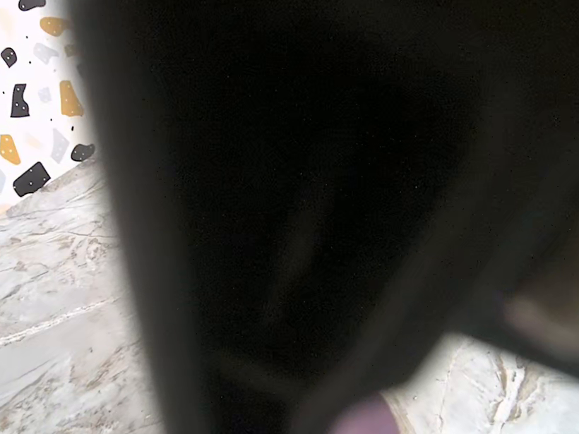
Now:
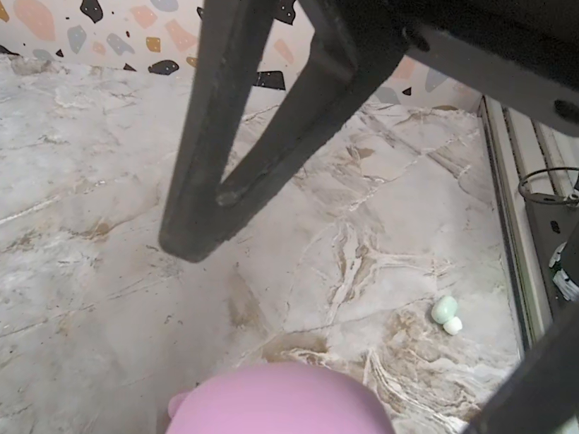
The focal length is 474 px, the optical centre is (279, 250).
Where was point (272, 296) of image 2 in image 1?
[421, 406]
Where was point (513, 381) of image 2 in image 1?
moved
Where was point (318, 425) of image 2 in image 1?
moved
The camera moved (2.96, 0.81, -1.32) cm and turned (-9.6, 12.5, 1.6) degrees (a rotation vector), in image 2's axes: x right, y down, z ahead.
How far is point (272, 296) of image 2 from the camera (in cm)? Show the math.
In image 1: (421, 406)
Lens distortion: small, but non-square pixels can throw off triangulation
Depth ≈ 35.4 cm
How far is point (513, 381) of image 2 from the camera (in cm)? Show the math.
In image 1: it moved, so can't triangulate
Depth ≈ 6.3 cm
